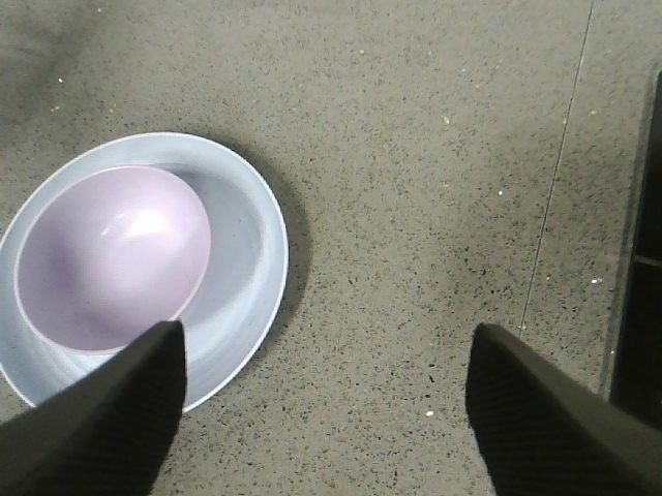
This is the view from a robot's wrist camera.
Question: Does the plate @ x=229, y=317 appear somewhere other than left of the photo's centre?
A) yes
B) no
Answer: B) no

Question: Would a gripper entering from the right border of the photo reach the bowl @ x=114, y=255 sooner than one entering from the left border?
A) no
B) yes
Answer: A) no

